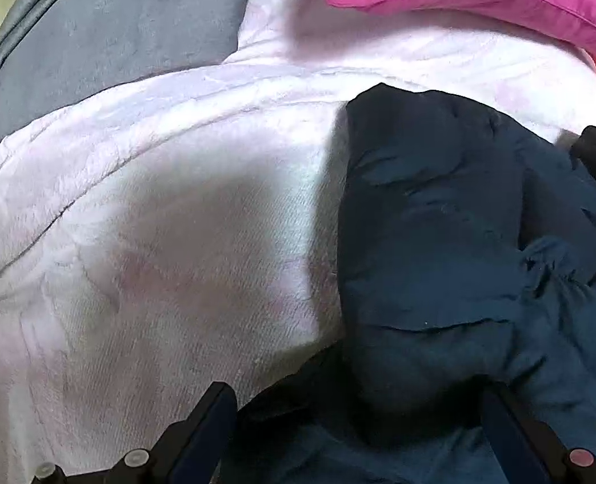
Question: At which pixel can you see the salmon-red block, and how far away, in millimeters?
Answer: The camera can't see the salmon-red block from here.

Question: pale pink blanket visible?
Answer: yes

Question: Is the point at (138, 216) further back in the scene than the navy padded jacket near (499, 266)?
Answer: yes

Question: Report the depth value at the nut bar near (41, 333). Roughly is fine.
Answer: I can't answer that: there isn't a nut bar in the photo.

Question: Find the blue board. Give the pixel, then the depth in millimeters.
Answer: I can't answer that: there isn't a blue board in the photo.

